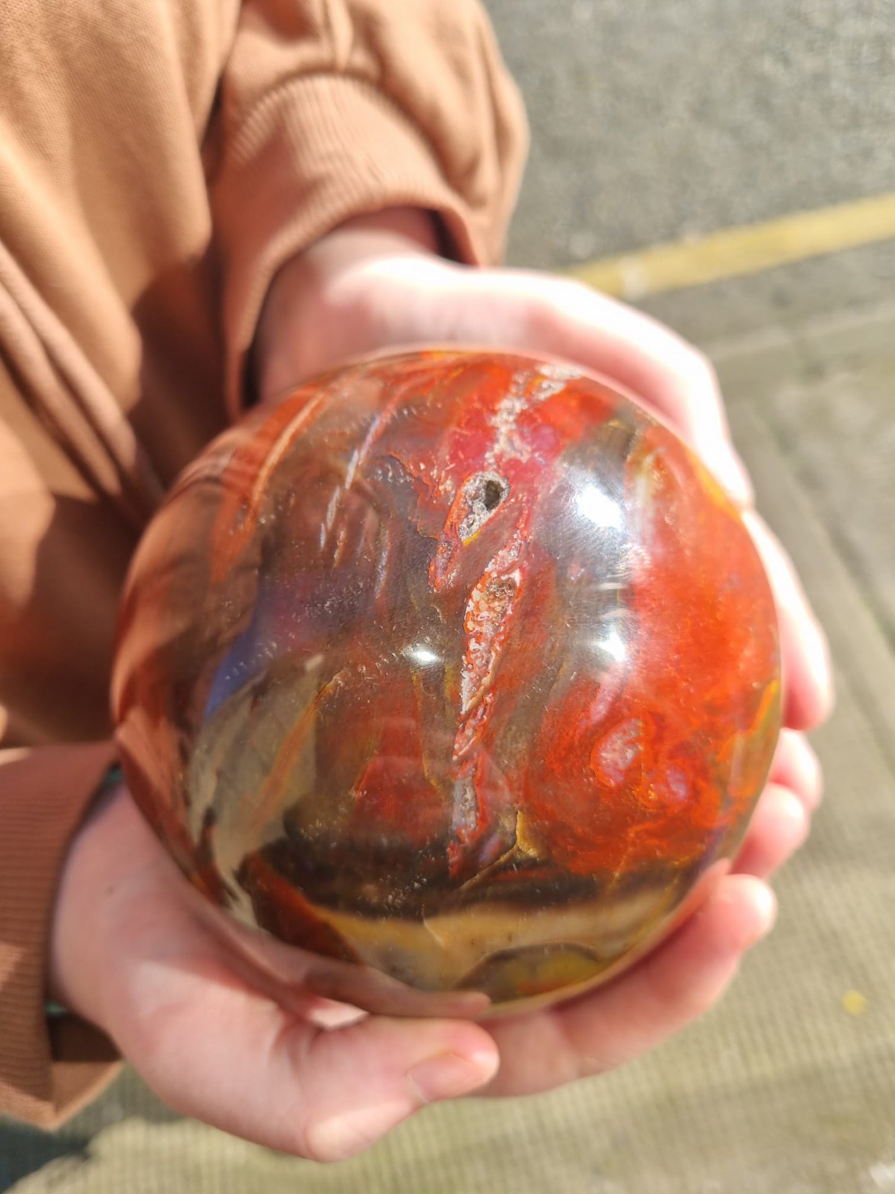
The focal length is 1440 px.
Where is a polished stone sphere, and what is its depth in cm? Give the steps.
Pixel: (448, 680)
Endpoints: (171, 493), (724, 866)
Size in the image = sqrt((724 - 171)**2 + (866 - 493)**2) = 667 px
Actual size ~ 12.8 cm
Distance from the camera = focal length * actual size / size in the image = 1440 * 12.8 / 667 = 27.6 cm
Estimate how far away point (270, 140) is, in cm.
38.5
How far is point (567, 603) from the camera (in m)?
0.27
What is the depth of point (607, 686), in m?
0.27
